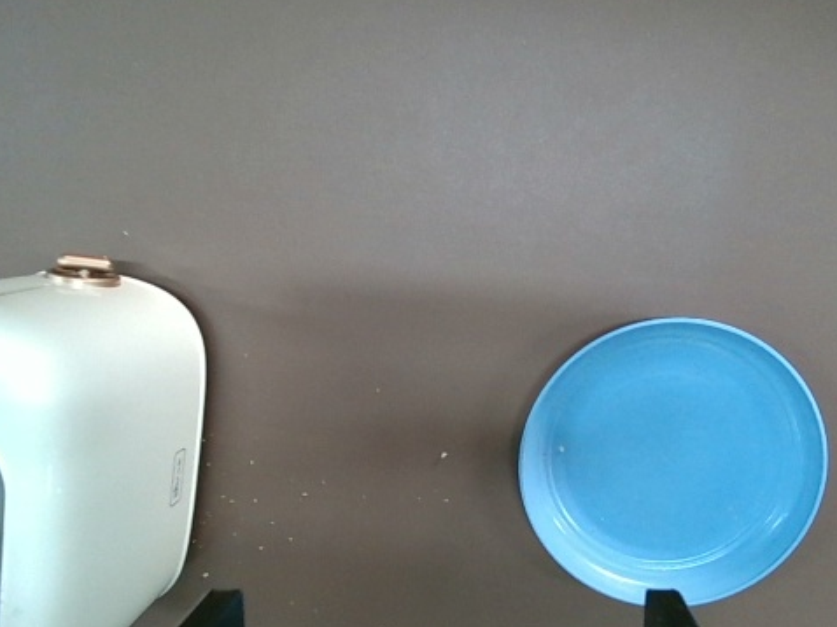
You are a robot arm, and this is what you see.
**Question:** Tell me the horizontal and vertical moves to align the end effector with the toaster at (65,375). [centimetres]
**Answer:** left by 18.8, up by 3.5

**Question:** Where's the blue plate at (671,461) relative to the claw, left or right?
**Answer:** right

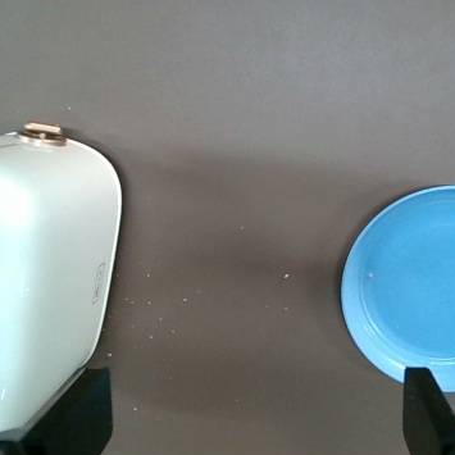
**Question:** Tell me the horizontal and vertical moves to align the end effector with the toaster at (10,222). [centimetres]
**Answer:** left by 16.7, up by 2.8

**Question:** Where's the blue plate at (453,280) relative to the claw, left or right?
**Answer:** right

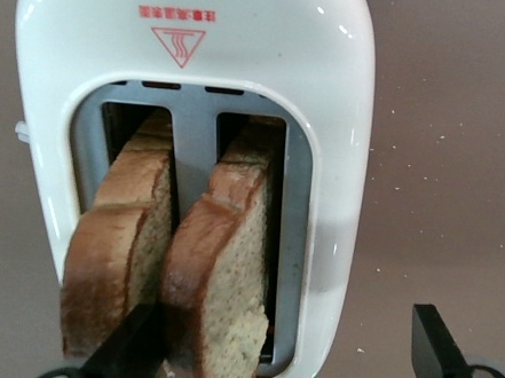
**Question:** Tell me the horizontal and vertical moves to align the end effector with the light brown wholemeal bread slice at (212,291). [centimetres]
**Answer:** left by 2.3, up by 1.8

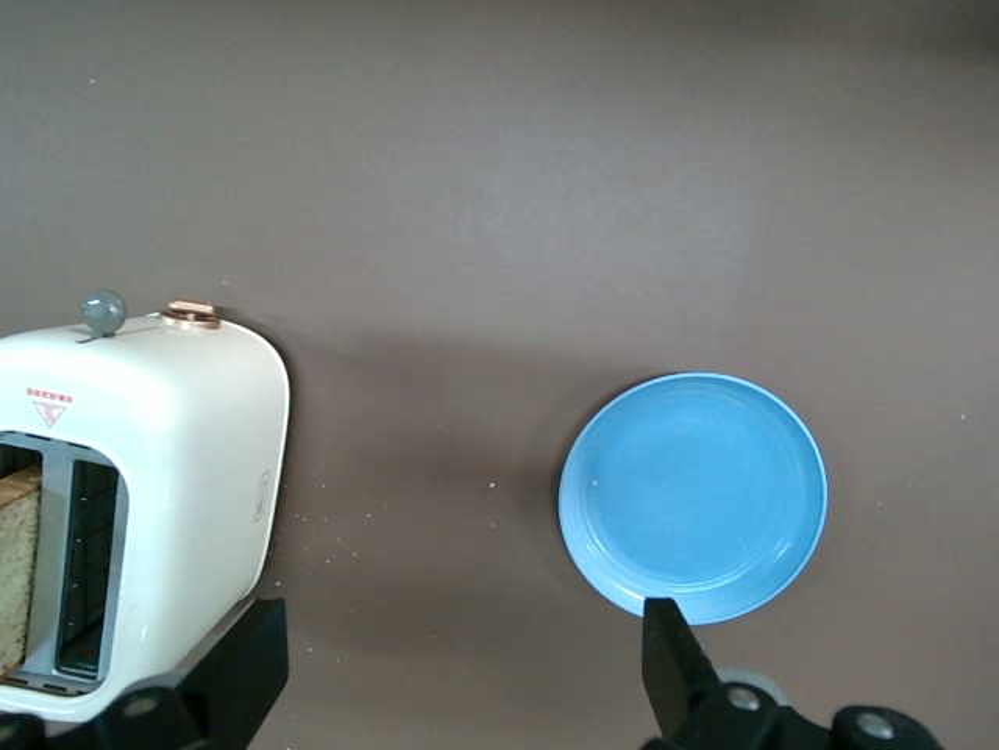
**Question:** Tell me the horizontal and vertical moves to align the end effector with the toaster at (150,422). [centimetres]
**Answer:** left by 17.3, up by 2.8

